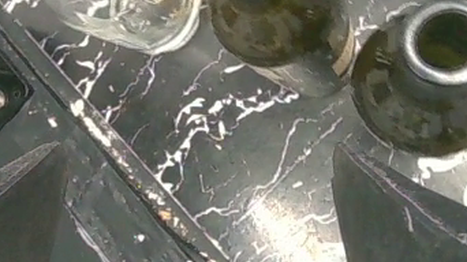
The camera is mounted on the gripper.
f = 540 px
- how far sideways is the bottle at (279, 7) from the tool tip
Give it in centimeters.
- I'd say 3.9 cm to the right.
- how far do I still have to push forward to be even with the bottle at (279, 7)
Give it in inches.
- Approx. 4.6 in.
